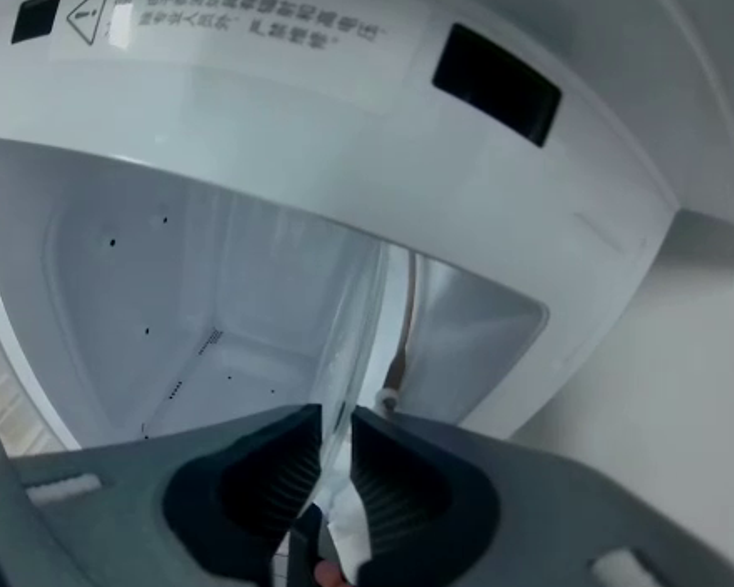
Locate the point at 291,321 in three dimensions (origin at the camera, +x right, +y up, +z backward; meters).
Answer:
(-0.116, -0.043, -0.375)

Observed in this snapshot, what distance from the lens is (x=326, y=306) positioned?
0.36 m

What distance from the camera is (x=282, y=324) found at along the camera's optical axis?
37.6 centimetres

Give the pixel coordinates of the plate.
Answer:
[361,334]

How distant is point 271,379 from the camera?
1.134 ft

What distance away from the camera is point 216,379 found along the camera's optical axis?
30.0cm

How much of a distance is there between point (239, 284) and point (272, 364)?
5.21 inches

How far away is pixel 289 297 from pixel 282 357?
0.10m

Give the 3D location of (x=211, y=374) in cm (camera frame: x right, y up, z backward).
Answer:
(-21.3, -11.5, -30.0)

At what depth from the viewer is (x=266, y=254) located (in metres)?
0.32

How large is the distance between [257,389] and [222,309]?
133 mm

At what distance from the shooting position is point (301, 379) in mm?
364

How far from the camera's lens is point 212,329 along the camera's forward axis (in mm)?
344

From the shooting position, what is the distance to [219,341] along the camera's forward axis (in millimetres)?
342
